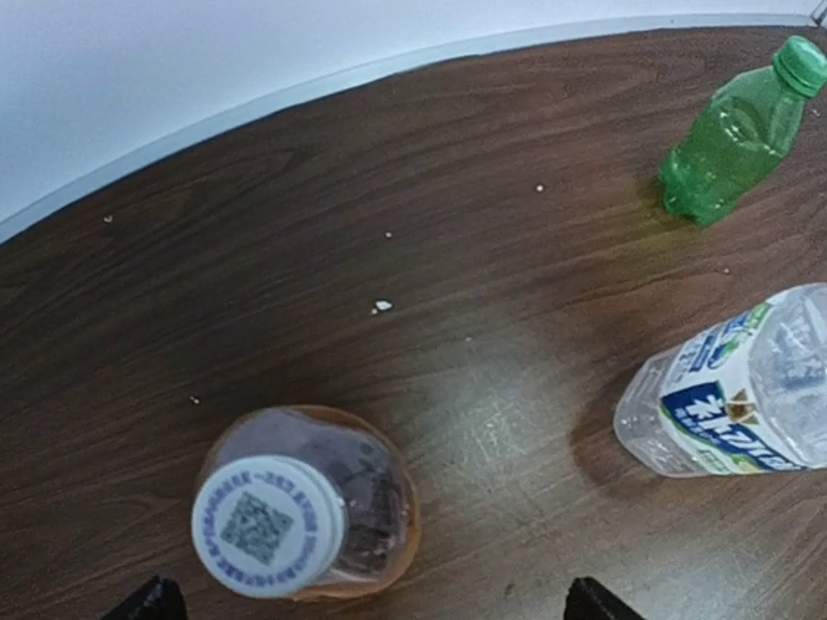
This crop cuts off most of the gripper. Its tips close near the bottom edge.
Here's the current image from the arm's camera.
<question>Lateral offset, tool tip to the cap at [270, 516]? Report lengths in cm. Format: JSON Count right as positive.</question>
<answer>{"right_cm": -2.1}</answer>
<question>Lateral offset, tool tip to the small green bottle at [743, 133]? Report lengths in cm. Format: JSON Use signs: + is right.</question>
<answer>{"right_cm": 21.4}</answer>
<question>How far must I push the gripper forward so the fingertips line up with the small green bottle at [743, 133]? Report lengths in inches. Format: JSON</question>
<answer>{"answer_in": 7.2}</answer>
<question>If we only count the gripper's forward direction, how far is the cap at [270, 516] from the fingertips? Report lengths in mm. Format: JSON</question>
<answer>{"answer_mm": 8}</answer>
